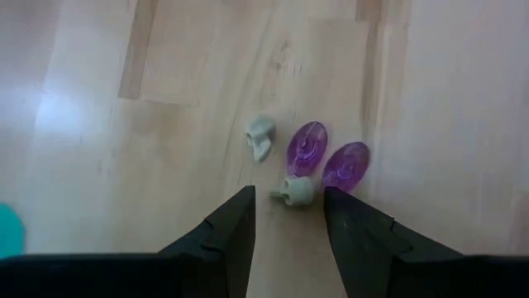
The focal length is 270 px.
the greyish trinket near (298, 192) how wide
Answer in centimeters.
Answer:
1.1 centimeters.
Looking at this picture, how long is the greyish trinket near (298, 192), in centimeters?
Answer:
1.7 centimeters.
